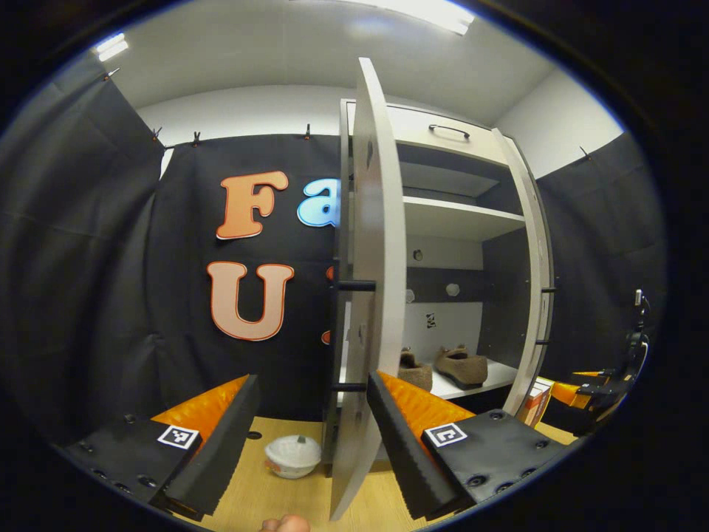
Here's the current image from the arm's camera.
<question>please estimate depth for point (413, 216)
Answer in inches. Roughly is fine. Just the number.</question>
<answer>22</answer>
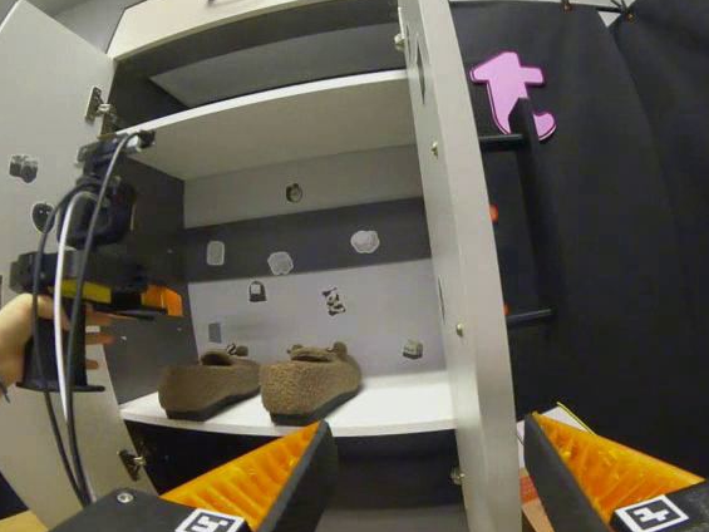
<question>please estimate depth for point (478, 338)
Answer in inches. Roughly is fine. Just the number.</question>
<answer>7</answer>
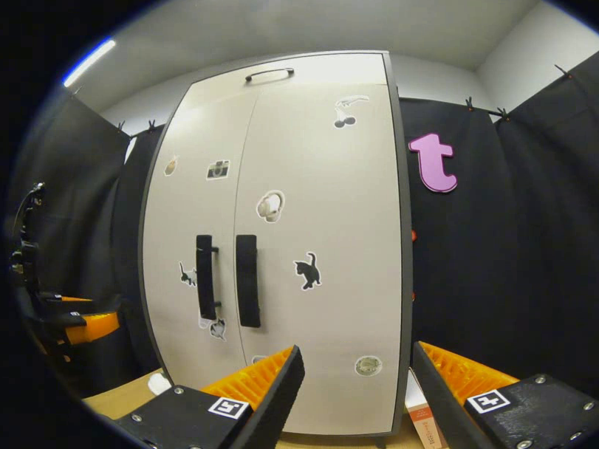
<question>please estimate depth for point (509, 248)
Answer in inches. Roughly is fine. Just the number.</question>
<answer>27</answer>
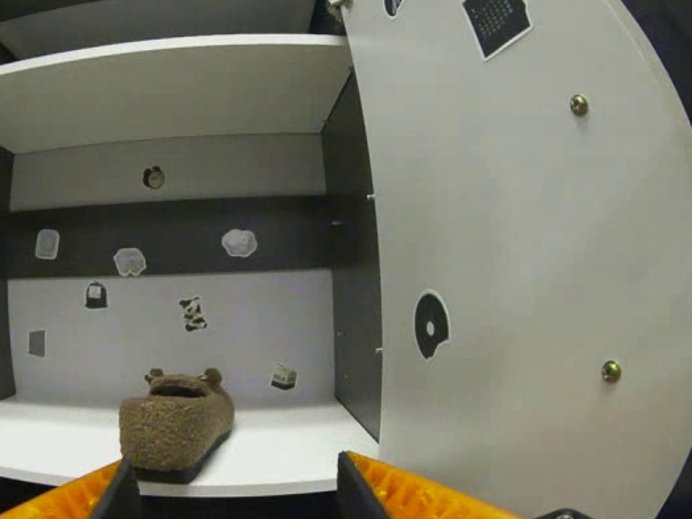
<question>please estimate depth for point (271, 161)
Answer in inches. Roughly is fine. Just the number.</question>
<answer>25</answer>
